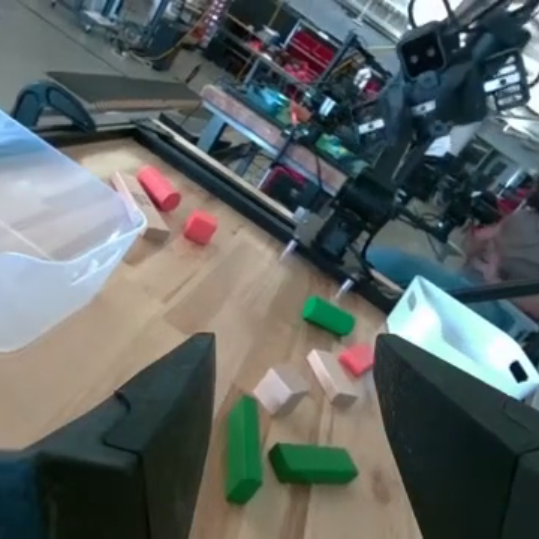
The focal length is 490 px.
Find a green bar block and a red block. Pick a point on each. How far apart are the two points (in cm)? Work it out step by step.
Green bar block: at (307, 464), depth ≈ 36.0 cm
Red block: at (357, 354), depth ≈ 57.3 cm
Offset across the image ≈ 9.3 cm
Depth offset = 57.3 − 36.0 = 21.3 cm
Distance = √(offset across the image² + depth offset²) = √(9.3² + 21.3²) = 23.2 cm
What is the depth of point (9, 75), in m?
3.439
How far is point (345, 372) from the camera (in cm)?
54.5
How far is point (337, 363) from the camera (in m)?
0.558
